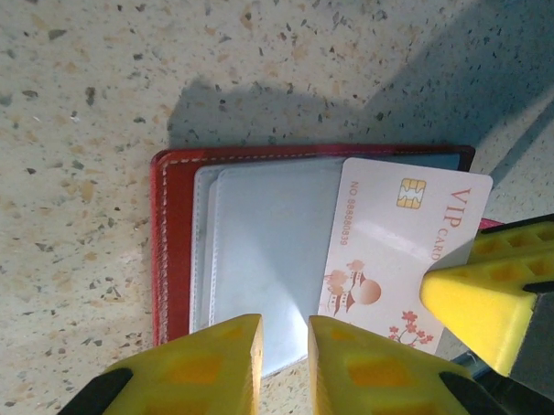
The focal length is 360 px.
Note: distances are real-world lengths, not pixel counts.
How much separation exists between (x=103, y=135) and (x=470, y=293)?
130 mm

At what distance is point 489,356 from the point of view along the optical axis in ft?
0.419

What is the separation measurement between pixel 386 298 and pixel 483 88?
0.381ft

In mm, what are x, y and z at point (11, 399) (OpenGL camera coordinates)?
(-78, -56, -105)

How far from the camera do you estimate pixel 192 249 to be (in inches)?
4.30

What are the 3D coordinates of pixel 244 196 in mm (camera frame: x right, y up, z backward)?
(-10, 3, -111)

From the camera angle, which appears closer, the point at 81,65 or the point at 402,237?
the point at 81,65

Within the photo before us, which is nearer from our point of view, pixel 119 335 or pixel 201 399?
pixel 201 399

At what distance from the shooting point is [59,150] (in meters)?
0.088

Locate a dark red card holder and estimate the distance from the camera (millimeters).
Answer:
(171,260), 107 millimeters

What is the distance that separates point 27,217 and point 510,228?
0.178 meters

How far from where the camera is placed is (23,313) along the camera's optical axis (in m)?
0.098

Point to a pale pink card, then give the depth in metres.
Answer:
(390, 241), 0.141 metres

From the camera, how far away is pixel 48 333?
0.103 meters

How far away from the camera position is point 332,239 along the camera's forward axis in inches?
5.59

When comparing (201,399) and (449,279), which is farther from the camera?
(449,279)

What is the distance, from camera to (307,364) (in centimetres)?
18.1

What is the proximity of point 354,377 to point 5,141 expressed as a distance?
9.2 cm

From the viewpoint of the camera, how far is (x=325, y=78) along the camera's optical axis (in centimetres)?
12.2
